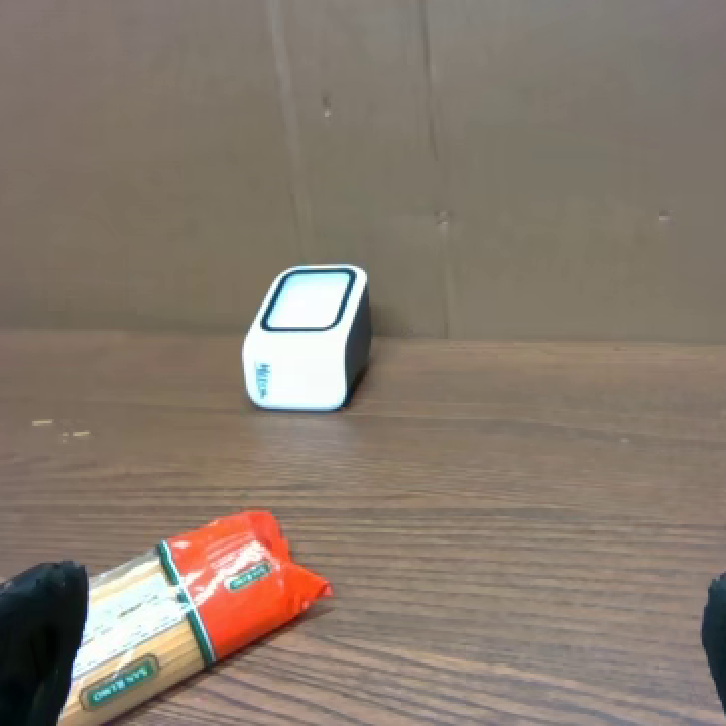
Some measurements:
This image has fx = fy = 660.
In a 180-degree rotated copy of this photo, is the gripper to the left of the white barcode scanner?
Yes.
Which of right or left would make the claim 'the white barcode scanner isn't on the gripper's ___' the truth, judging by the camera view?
Right.
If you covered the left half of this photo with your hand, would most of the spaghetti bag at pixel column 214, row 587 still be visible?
No.
